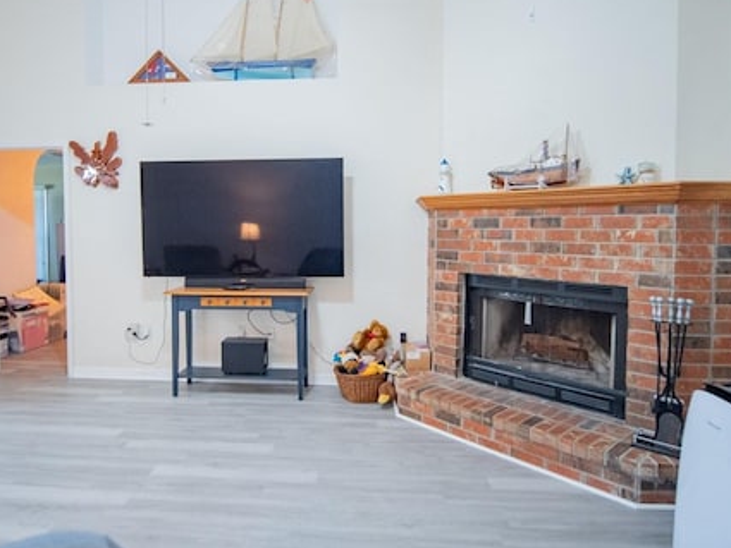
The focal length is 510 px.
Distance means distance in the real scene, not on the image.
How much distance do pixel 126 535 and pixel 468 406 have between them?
6.07ft

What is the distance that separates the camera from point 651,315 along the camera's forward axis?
267cm

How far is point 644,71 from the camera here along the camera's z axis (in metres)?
2.70

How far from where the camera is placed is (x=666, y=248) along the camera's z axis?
2610 millimetres

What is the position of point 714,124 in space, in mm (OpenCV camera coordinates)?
(1744, -760, 2656)

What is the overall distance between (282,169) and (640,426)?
2672 mm

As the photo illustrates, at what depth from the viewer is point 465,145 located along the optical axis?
3.41 meters

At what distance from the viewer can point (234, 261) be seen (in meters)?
3.69

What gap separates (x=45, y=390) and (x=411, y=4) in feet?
13.0

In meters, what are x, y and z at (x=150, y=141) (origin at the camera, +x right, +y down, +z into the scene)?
(-1.70, -1.04, 3.81)

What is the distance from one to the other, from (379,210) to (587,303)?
1582 mm

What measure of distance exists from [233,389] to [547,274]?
2.36m

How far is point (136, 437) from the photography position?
2.93 m

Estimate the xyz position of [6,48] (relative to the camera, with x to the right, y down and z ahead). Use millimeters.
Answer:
(-2893, -1809, 3770)

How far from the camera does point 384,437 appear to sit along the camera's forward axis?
3.02 metres

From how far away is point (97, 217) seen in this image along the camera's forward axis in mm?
3871

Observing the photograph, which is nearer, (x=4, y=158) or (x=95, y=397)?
(x=95, y=397)

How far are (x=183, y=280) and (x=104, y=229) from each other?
764 millimetres

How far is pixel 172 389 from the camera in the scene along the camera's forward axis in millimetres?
3671

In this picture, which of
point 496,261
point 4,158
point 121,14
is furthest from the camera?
point 4,158

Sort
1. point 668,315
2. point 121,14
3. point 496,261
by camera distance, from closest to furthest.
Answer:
1. point 668,315
2. point 496,261
3. point 121,14

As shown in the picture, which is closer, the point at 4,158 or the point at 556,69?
the point at 556,69

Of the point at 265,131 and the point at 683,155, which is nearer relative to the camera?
the point at 683,155
